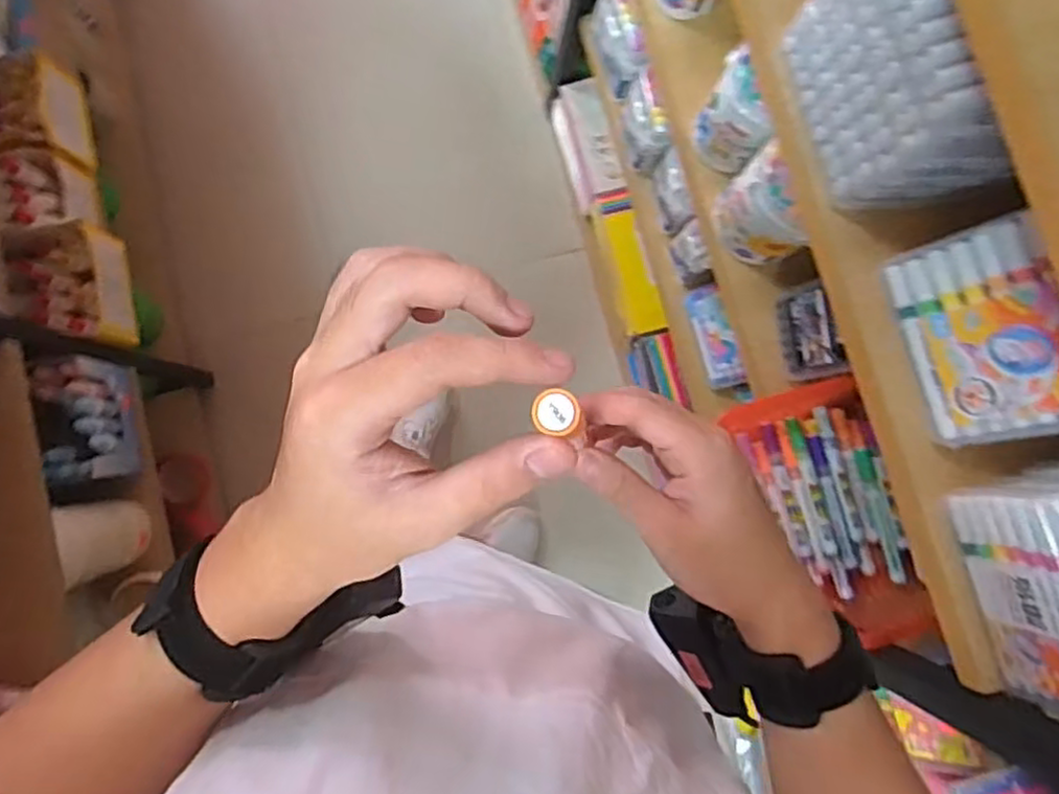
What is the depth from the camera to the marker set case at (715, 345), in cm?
100.1
